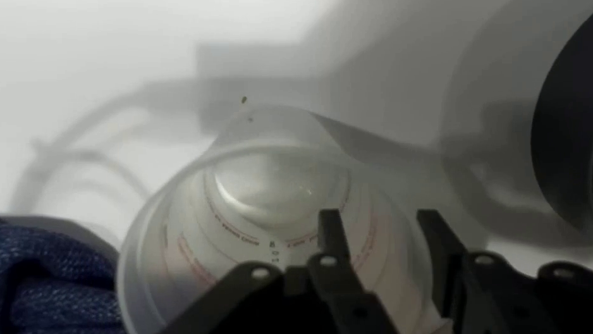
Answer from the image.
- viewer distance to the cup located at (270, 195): 22.2 cm
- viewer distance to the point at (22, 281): 21.1 cm
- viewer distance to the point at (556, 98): 22.1 cm
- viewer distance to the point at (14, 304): 21.2 cm
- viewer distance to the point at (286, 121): 20.8 cm
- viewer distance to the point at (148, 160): 23.4 cm
